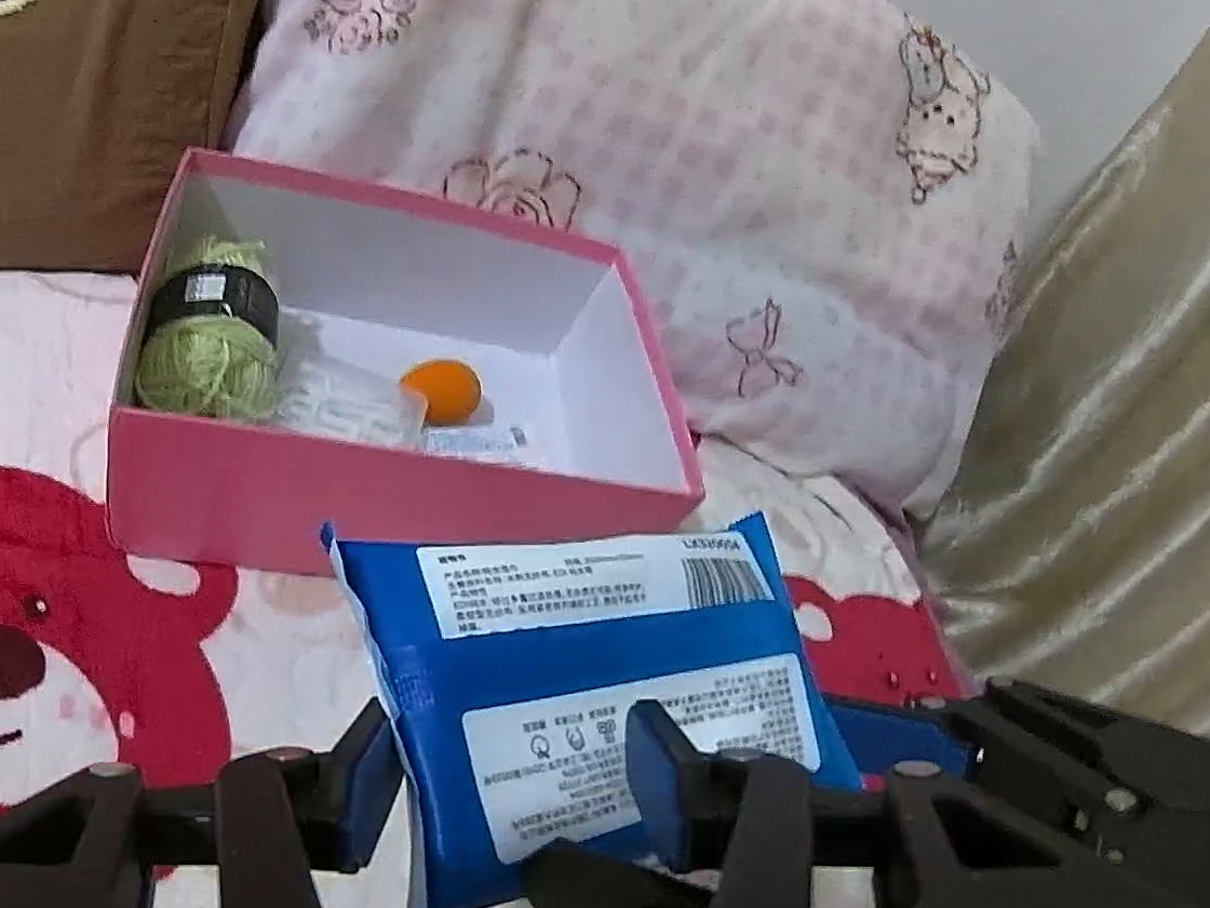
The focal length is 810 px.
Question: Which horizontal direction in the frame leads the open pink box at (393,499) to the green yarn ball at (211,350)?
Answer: left

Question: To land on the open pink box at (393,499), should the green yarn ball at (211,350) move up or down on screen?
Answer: down

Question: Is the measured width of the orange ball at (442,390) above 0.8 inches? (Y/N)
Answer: Y

